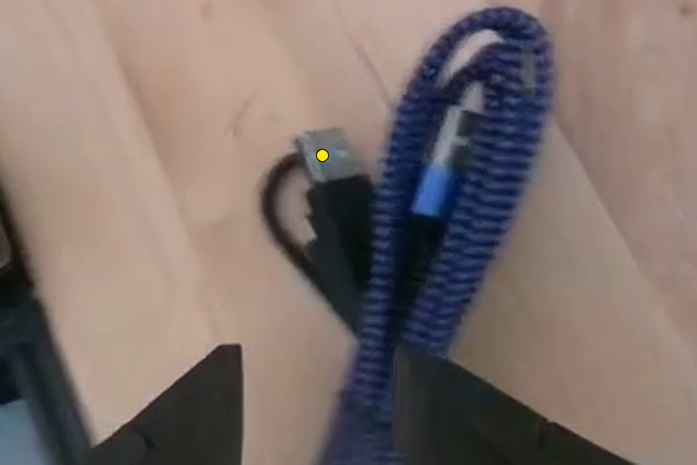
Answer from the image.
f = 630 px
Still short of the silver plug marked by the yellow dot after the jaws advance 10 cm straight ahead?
no
